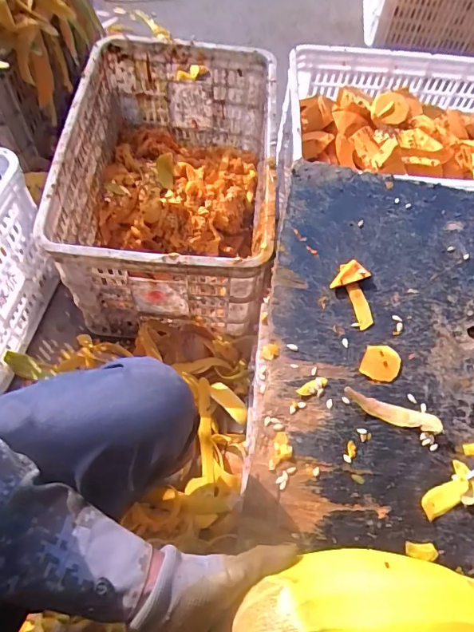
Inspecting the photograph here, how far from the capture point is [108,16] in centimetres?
131.2

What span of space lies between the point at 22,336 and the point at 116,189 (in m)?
0.349

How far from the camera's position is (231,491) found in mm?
704

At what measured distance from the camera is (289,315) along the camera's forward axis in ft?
2.031

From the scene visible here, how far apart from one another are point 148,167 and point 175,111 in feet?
0.648

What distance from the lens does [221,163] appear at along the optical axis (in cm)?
101.0

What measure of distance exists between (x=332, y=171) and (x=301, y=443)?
446 mm

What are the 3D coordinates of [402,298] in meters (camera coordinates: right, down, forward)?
(0.237, -0.025, 0.641)

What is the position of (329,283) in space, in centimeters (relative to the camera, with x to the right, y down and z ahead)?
(13.3, -4.6, 63.9)

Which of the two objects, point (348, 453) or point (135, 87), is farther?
point (135, 87)

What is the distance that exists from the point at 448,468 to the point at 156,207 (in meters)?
0.677

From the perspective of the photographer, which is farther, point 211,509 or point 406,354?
point 211,509

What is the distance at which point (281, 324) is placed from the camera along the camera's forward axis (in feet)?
2.006

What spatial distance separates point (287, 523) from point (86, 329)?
23.74 inches

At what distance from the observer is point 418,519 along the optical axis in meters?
0.504

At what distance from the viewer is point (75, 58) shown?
1.119 meters

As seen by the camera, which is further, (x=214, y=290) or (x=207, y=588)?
(x=214, y=290)

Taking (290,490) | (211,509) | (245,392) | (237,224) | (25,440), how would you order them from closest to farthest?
(25,440)
(290,490)
(211,509)
(245,392)
(237,224)

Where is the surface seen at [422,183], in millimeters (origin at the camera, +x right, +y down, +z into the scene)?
(312, -224, 754)

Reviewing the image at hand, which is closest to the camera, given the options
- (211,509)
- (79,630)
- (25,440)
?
(25,440)

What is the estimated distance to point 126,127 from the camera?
3.430ft

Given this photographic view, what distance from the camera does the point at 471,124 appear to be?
3.300 ft

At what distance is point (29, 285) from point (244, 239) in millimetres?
458
